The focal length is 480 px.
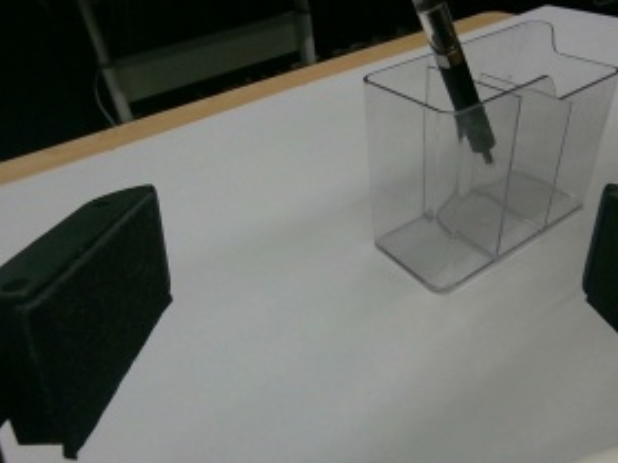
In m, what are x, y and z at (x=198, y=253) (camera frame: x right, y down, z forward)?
(-0.069, 0.014, 0.307)

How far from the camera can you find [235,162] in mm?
396

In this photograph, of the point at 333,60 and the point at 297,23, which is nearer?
the point at 333,60

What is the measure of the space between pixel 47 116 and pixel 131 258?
1.961 metres

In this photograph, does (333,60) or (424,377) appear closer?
(424,377)

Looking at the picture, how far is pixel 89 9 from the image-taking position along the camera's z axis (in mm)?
1503

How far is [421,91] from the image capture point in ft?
0.822

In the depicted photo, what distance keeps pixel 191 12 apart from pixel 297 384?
202.3 cm

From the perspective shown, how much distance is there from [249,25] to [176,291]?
1.726 meters

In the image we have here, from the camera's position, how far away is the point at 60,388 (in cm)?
6.5

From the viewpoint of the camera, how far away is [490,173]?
0.220 m

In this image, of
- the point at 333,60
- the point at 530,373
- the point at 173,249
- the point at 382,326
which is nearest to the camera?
the point at 530,373

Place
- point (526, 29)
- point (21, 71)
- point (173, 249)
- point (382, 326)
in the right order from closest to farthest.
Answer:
1. point (382, 326)
2. point (526, 29)
3. point (173, 249)
4. point (21, 71)

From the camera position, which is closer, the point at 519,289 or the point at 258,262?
the point at 519,289

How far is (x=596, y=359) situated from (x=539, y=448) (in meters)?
0.054

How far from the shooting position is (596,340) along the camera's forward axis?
0.214 m

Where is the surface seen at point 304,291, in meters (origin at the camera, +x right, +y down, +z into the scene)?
(-0.002, 0.033, 0.267)

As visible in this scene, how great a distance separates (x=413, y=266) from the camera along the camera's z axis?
0.856ft

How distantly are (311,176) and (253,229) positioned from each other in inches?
2.81

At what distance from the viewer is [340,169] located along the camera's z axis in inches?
14.44

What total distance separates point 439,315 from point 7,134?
1956mm

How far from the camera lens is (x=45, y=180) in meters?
0.411

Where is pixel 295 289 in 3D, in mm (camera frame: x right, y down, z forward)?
(-7, 32, 270)
